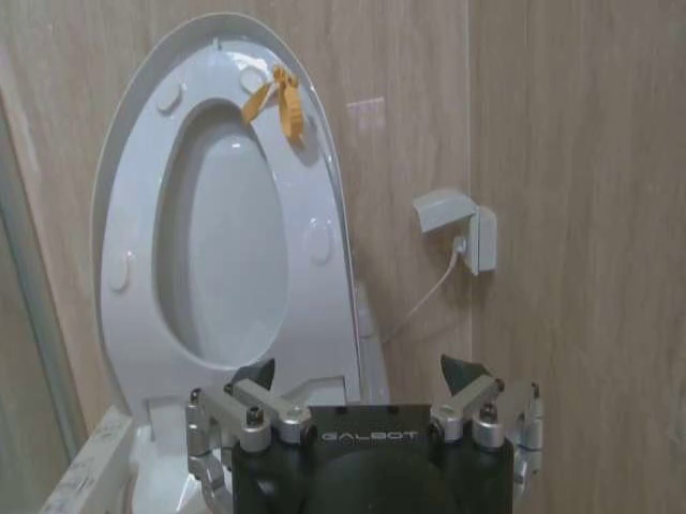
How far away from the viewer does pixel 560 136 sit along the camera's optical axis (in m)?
0.481

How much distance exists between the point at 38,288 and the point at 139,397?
558mm

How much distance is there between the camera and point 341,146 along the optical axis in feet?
2.650

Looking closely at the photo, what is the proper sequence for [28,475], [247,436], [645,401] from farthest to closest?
[28,475]
[645,401]
[247,436]

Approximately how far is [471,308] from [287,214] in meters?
0.572

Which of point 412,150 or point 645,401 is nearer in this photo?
point 645,401

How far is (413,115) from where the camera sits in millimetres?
798

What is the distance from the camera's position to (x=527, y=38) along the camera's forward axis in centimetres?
54.5

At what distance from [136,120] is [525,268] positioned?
2.158 feet

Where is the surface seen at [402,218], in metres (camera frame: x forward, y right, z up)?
(0.847, 0.137, 0.080)

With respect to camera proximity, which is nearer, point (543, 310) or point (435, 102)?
point (543, 310)

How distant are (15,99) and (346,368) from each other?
899 millimetres

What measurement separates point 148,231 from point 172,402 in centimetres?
20.4

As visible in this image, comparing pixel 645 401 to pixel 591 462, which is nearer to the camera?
pixel 645 401

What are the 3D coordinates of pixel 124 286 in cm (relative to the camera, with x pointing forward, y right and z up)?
(49.7, -32.0, -2.6)

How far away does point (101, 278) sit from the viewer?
500mm

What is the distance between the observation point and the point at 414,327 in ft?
2.907

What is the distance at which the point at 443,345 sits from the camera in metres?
0.891

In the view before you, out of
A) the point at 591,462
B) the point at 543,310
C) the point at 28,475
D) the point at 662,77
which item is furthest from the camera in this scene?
the point at 28,475

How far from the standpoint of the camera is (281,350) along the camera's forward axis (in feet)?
1.675

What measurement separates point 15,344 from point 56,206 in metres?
0.271

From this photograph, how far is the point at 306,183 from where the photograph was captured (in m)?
0.491

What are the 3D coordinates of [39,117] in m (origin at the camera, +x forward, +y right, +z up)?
(0.795, -0.711, 0.253)
